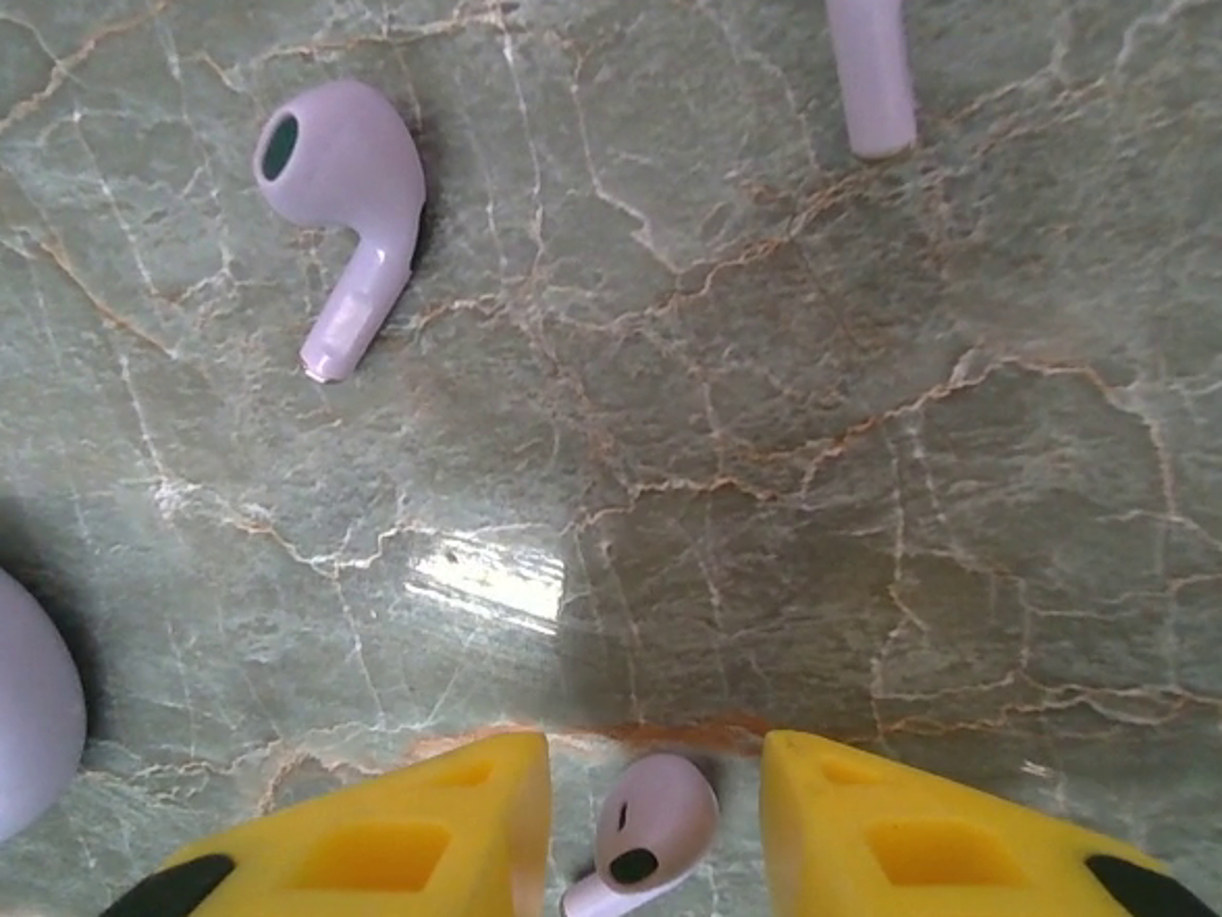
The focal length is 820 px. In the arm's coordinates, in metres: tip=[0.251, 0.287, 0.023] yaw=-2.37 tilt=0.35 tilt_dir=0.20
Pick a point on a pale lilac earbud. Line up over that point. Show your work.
Pale lilac earbud: pixel (653, 822)
Going straight down, the gripper lands at: (655, 766)
Error right in the image ≈ 0.001 m
Error up in the image ≈ -0.003 m
Image right, in the arm's axes = (cos(yaw), sin(yaw)) = (cos(-2.37), sin(-2.37)) = (-0.717, -0.697)
Image up, in the arm's axes = (-sin(yaw), cos(yaw)) = (0.697, -0.717)
Move = error right × image right + error up × image up = 0.001 × (-0.717, -0.697) + (-0.003) × (0.697, -0.717) = (-0.003, 0.001) m
Goal = tip + move = (0.251, 0.287) + (-0.003, 0.001) = (0.248, 0.288) m
Length of the move = √((-0.003)² + 0.001²) = 0.003 m
Lined up before the move (within 0.02 m)? 0.003 < 0.02, so yes
